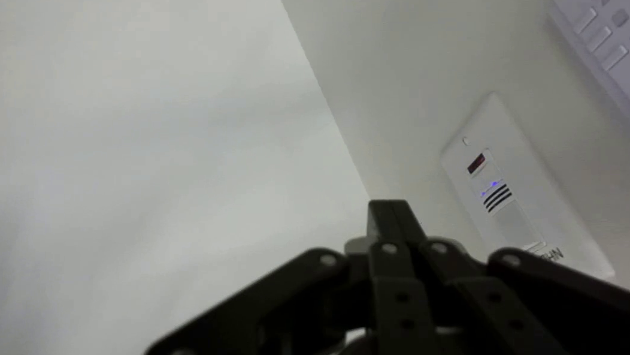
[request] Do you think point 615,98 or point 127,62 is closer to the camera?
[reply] point 615,98
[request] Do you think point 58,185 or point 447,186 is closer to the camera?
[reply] point 447,186
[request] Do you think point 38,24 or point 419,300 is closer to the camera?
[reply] point 419,300
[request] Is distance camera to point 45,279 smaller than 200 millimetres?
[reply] no
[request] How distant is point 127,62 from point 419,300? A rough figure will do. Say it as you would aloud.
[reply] four hundred fifty-four millimetres
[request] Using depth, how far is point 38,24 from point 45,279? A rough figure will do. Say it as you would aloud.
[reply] two hundred seventy-four millimetres
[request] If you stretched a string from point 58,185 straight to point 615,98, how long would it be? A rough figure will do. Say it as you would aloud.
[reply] four hundred fourteen millimetres
